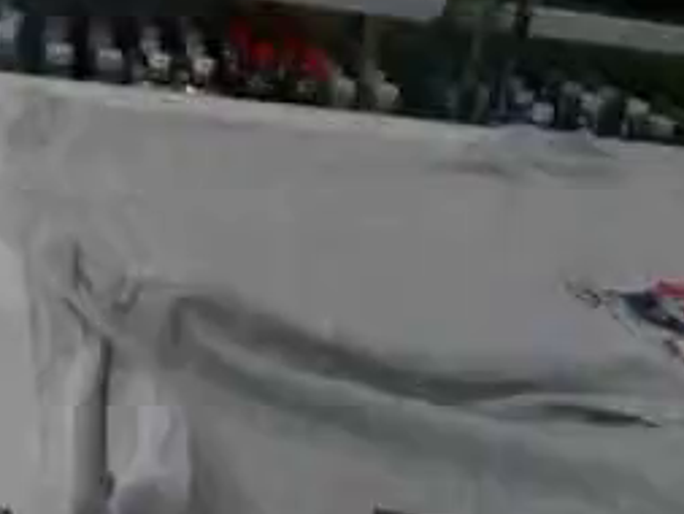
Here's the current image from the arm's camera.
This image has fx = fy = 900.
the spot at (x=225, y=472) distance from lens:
0.26 metres
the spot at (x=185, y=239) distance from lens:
0.39 metres
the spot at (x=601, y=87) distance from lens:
1.63 metres
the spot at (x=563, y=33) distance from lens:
1.46 metres
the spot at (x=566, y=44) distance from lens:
1.69 metres
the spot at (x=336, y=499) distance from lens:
0.27 metres
